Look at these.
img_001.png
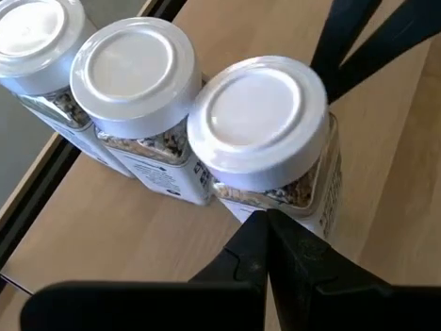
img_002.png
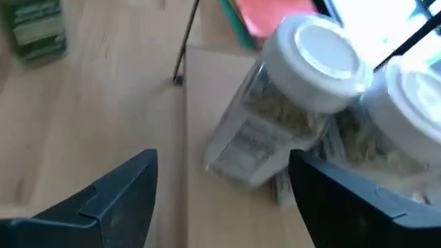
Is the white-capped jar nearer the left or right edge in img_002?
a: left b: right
b
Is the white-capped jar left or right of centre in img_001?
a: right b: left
b
